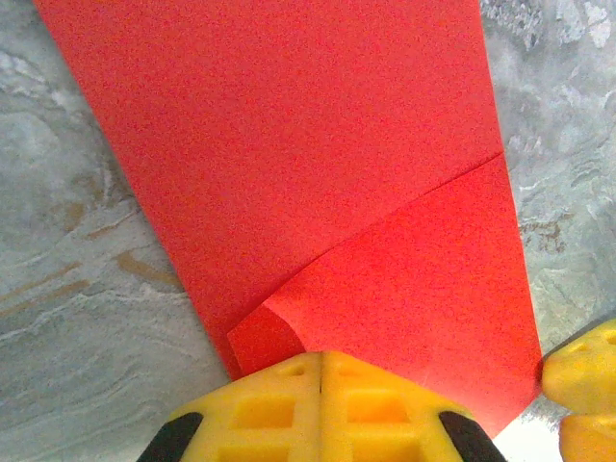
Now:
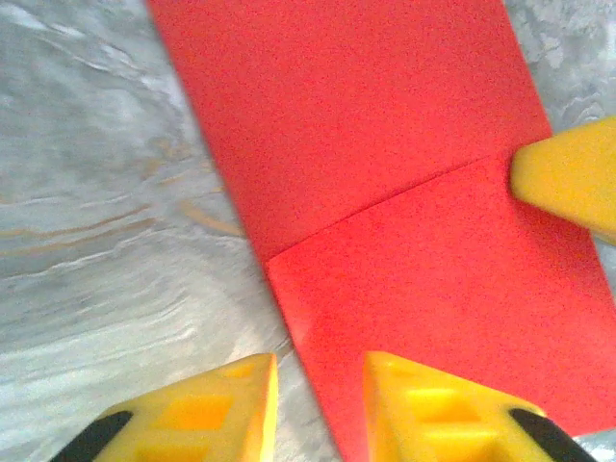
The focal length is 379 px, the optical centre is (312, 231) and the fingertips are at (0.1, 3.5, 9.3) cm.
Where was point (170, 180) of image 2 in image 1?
[105, 229]
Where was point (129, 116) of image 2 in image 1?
[39, 149]
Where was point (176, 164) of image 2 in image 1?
[111, 207]
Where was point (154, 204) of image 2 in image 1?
[85, 262]
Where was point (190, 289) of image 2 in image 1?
[141, 360]
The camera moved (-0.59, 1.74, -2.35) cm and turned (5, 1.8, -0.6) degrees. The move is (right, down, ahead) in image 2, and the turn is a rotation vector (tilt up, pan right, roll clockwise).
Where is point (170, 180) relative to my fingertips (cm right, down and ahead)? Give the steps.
Match in image 1: (105, 229)
Lens distortion: small
Corrected for the turn = (105, 229) rotated by (-5, -1.8, 0.6) degrees = (88, 260)
Shift in x = 88 - 170 = -82 px
Pixels from centre = 88 - 312 = -224 px
Depth = (focal length · move right - pixels from centre · move ahead) / shift = (379 · (-0.59) - (-224) · (-2.35)) / (-82) = (-223.61 - 526.4) / (-82) = -750.01 / (-82) = 9.1 cm
Right of the camera = (x - centre x) · depth / focal length = (170 - 312) · 9.1 / 379 = -3.4 cm
Down from the camera = (y - centre y) · depth / focal length = (180 - 231) · 9.1 / 379 = -1.2 cm
Offset = (right, down, depth) - fingertips = (-3.4, -1.2, 9.1) - (0.1, 3.5, 9.3) = (-3.5, -4.7, -0.2) cm
Between the fingers? no
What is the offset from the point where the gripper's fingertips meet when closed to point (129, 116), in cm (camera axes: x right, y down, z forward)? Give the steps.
Match in image 1: (39, 149)
Lens distortion: small
Corrected for the turn = (39, 149) rotated by (-5, -1.8, 0.6) degrees = (26, 179)
Shift in x = 26 - 129 = -103 px
Pixels from centre = 26 - 312 = -286 px
Depth = (focal length · move right - pixels from centre · move ahead) / shift = (379 · (-0.59) - (-286) · (-2.35)) / (-103) = (-223.61 - 672.1) / (-103) = -895.71 / (-103) = 8.7 cm
Right of the camera = (x - centre x) · depth / focal length = (129 - 312) · 8.7 / 379 = -4.2 cm
Down from the camera = (y - centre y) · depth / focal length = (116 - 231) · 8.7 / 379 = -2.6 cm
Offset = (right, down, depth) - fingertips = (-4.2, -2.6, 8.7) - (0.1, 3.5, 9.3) = (-4.3, -6.1, -0.6) cm
Between the fingers? no
